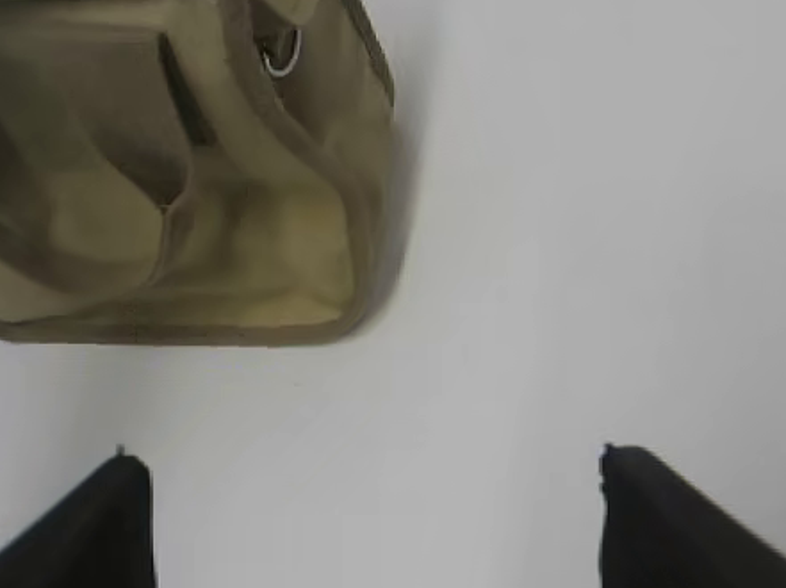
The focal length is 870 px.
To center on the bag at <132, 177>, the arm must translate left.
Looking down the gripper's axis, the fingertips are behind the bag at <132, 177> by 0.258 meters.
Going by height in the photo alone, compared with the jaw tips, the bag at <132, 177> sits higher.
